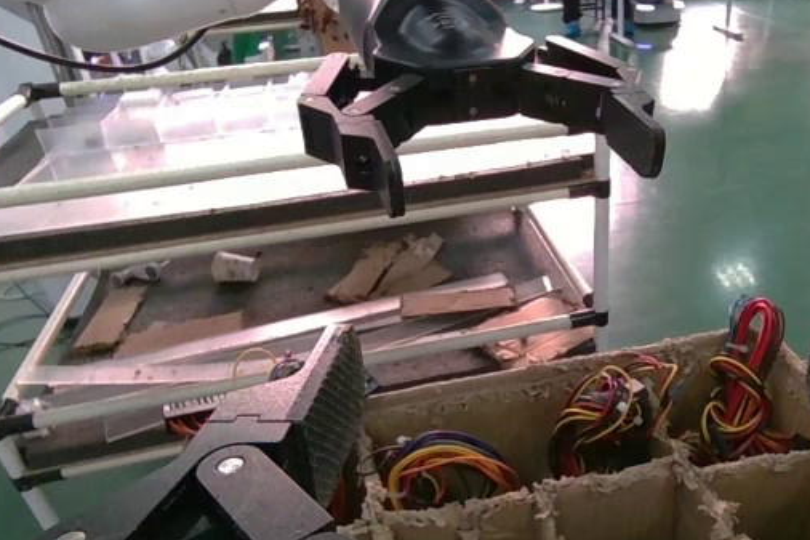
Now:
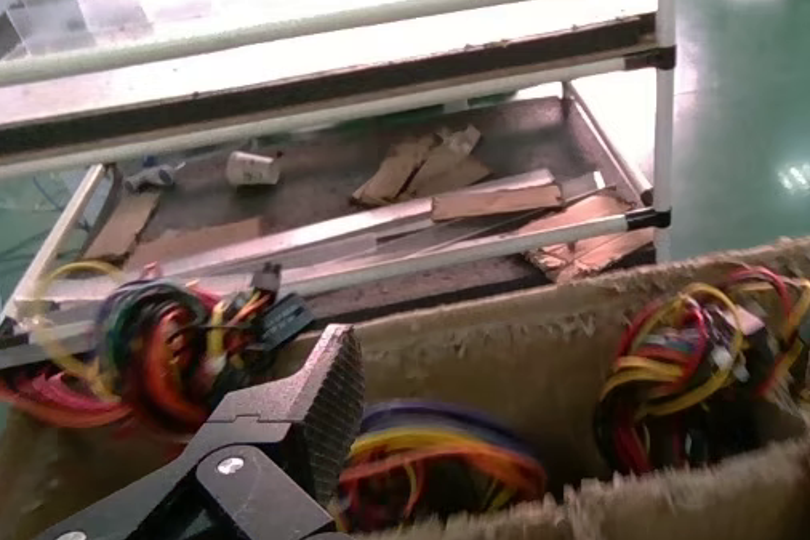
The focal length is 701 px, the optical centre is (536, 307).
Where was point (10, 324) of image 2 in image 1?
[12, 405]
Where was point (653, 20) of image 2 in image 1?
[592, 159]
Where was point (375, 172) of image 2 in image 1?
[348, 272]
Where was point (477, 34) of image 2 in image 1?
[450, 168]
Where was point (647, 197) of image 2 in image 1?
[588, 300]
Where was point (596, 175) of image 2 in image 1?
[544, 279]
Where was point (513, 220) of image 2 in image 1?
[472, 317]
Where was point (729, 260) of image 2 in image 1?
[631, 352]
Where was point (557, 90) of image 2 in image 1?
[510, 203]
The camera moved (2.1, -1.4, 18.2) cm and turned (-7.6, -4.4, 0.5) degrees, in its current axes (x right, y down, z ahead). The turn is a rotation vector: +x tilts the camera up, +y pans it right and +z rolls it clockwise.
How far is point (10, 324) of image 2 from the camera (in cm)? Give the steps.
In image 1: (12, 405)
Lens distortion: small
With the camera's turn undone = (12, 405) rotated by (7.6, 4.4, -0.5) degrees = (96, 313)
Disparity in x = 96 − 10 = 86 px
Pixels from centre = 96 − 536 = -440 px
Depth = (focal length × move right − pixels from centre × move ahead) / disparity = (701 × 2.1 − (-440) × 18.2) / 86 = (1472.1 − (-8008)) / 86 = 9480.1 / 86 = 110.2 cm
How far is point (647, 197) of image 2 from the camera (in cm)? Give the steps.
In image 1: (588, 300)
Lens distortion: small
With the camera's turn undone = (588, 300) rotated by (7.6, 4.4, -0.5) degrees = (643, 205)
Disparity in y = 205 − 197 = 8 px, too small to triangulate
Depth by eye ≈ 121.8 cm
